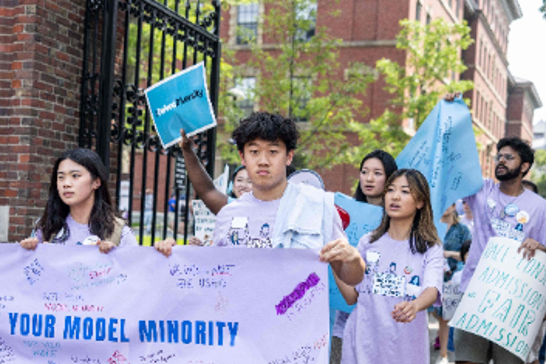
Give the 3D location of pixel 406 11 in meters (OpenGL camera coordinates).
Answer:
(5.23, 6.66, -32.87)

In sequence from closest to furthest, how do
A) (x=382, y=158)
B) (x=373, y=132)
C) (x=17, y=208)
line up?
(x=382, y=158)
(x=17, y=208)
(x=373, y=132)

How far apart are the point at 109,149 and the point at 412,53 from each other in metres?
17.4

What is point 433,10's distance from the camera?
123 ft

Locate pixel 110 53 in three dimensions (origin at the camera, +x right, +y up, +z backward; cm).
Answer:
(-138, 108, -697)

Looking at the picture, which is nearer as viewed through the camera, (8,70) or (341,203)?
(341,203)

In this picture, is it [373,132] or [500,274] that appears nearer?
[500,274]

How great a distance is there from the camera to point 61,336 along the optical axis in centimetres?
383

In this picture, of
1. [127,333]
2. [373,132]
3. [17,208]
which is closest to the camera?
[127,333]

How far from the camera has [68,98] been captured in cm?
721

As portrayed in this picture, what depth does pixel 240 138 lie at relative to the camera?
350 cm

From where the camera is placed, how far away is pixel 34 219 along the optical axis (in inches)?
268

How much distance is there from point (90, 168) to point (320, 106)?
1610cm

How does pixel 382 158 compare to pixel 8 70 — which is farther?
pixel 8 70

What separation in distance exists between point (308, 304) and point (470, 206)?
104 inches

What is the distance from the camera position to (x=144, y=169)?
23.4ft

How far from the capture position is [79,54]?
7.35 metres

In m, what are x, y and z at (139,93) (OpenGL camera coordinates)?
(-1.19, 0.78, -7.32)

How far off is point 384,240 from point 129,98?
3.77 meters

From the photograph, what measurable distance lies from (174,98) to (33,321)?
4.87 feet

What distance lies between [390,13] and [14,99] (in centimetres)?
2785

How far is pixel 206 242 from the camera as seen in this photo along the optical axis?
438 centimetres

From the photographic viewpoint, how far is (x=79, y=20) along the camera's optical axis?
289 inches
